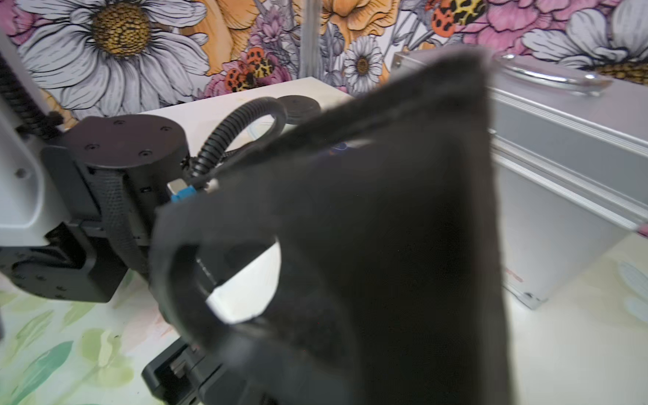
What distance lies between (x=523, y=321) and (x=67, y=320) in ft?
1.403

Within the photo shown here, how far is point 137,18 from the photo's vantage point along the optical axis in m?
0.470

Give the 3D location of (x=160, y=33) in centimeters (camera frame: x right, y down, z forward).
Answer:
(-34.0, -32.6, 50.4)

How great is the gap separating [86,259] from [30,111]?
3.62 inches

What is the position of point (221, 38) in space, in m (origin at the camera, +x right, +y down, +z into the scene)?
(-0.243, -0.359, 0.582)

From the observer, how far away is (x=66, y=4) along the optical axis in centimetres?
40.5

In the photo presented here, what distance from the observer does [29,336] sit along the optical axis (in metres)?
0.192

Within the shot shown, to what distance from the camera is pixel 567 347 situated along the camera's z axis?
23.7cm

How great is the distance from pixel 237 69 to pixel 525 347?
0.730 metres

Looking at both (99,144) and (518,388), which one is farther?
(518,388)

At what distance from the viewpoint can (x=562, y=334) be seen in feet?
0.808

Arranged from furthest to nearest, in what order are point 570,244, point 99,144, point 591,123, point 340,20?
point 340,20 > point 570,244 > point 591,123 > point 99,144

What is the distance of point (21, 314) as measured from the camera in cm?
20.3

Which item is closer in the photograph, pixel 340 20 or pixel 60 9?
pixel 60 9

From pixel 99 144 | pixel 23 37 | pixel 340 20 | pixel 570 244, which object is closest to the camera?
pixel 99 144

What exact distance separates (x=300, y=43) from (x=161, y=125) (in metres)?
0.670

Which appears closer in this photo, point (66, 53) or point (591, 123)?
point (591, 123)

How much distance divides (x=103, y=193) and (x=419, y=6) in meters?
0.574

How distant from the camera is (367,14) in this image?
570 millimetres

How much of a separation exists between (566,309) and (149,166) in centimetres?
39.2

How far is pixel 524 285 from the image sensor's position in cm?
25.3

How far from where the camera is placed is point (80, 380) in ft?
0.578

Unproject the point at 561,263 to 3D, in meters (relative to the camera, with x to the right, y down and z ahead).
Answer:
(0.203, 0.049, 0.222)
